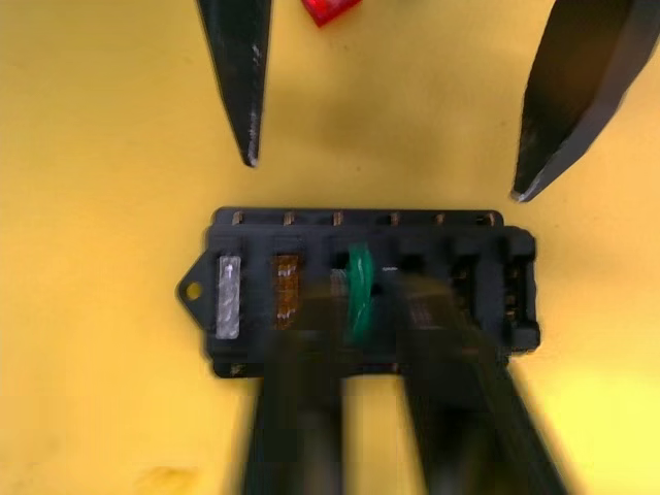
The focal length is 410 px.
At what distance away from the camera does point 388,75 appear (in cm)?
13.7

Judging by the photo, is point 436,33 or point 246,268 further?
point 436,33

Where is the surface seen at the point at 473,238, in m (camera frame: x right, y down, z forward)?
(0.040, -0.001, 0.113)

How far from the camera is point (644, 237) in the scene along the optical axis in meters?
0.14

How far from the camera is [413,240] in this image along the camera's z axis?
11.3 centimetres

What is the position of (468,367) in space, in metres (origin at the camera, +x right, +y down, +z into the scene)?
(0.022, 0.020, 0.064)

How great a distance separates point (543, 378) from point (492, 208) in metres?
0.06

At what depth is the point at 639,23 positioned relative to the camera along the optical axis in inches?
2.87

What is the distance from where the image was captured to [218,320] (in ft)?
0.36

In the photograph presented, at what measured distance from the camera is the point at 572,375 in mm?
134

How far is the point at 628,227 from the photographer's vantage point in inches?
5.50

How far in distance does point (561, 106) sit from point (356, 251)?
0.06 metres

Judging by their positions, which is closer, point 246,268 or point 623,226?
point 246,268

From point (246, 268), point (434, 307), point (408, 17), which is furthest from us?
point (408, 17)

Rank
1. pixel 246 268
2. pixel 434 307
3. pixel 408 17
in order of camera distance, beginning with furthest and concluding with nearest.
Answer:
1. pixel 408 17
2. pixel 246 268
3. pixel 434 307

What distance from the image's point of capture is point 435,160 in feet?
0.45

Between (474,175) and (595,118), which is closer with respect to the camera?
(595,118)

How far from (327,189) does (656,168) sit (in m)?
0.12

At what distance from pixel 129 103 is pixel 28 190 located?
4.1cm

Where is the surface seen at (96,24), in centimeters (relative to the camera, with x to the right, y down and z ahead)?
(-7.5, -7.0, 12.7)

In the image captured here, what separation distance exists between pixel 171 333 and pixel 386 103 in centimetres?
10.2

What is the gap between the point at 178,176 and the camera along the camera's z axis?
0.418 ft

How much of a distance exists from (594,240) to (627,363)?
0.04 metres
